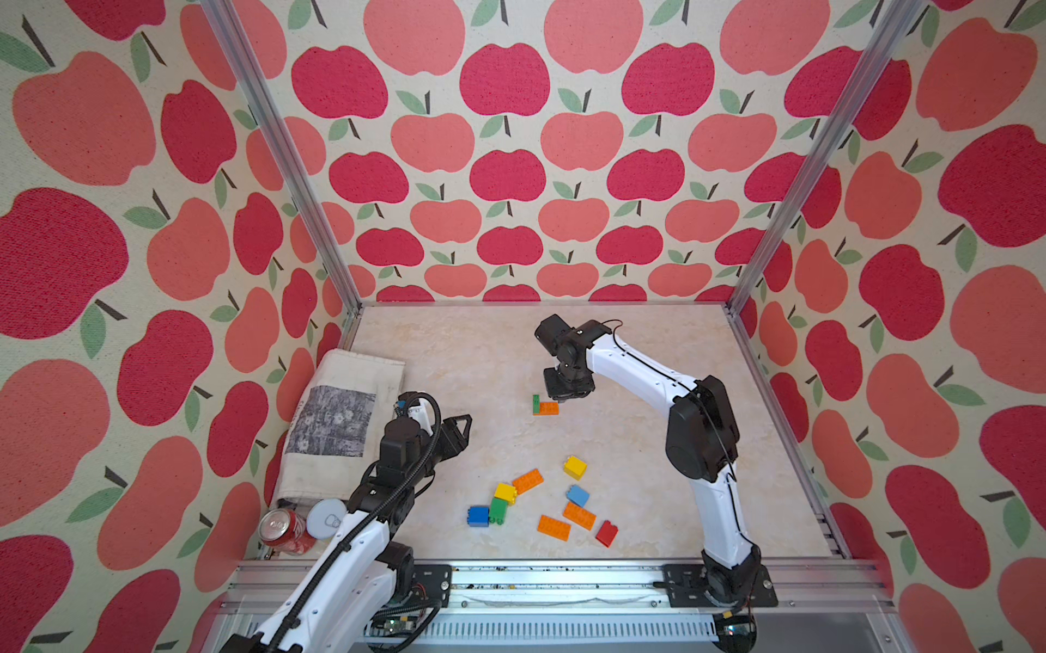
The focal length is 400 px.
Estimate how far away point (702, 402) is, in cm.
60.0
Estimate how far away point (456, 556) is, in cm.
78.8
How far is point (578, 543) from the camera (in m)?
0.80
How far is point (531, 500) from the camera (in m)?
0.86
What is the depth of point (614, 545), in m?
0.80
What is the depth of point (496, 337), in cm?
116.3
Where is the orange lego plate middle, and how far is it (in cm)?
(573, 512), 83.4 cm
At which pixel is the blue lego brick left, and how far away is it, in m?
(477, 517), 0.813 m
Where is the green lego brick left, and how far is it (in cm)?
(498, 510), 82.4 cm
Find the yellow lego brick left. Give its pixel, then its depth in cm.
(503, 491), 84.7 cm
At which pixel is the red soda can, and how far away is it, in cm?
(293, 530), 73.0 cm
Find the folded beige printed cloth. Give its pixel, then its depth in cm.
(342, 411), 92.7 cm
